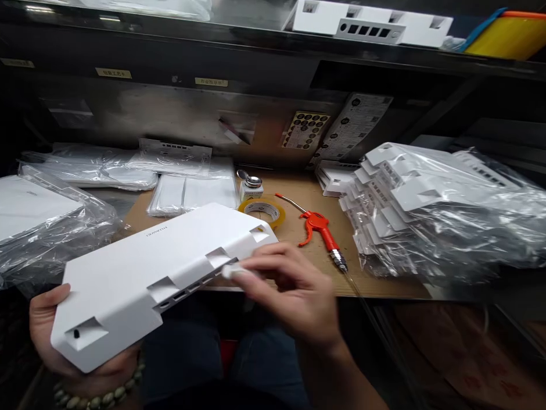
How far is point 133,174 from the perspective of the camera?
1.377 feet

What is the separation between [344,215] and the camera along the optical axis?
55.8cm

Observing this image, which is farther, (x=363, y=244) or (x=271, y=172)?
(x=271, y=172)

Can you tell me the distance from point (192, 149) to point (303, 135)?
349 mm

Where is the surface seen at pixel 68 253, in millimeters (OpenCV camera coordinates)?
(-342, 108, 242)

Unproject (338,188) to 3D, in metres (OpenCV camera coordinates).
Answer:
(0.181, -0.064, 0.575)

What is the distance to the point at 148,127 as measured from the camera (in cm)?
59.8

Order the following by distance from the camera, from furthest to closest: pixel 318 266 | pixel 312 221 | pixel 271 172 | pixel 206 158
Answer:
1. pixel 271 172
2. pixel 206 158
3. pixel 312 221
4. pixel 318 266

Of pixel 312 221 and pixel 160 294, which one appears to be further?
pixel 312 221

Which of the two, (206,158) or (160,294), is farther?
(206,158)

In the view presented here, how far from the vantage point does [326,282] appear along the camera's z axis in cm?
17.2

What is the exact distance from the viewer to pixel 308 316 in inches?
6.14

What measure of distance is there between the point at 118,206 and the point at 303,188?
545mm

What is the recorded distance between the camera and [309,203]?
562 mm

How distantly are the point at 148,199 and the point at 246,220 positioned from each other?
35.0cm

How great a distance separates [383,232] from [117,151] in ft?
2.40

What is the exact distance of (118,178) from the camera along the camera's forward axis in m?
0.40

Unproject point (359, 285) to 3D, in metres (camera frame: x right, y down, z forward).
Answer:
(0.168, 0.213, 0.404)

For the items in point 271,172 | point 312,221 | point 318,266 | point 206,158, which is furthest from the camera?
point 271,172

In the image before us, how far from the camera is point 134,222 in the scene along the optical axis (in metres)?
0.37

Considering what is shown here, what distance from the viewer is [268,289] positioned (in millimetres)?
154

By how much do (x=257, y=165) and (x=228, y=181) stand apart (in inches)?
6.96

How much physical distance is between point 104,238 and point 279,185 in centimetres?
49.5
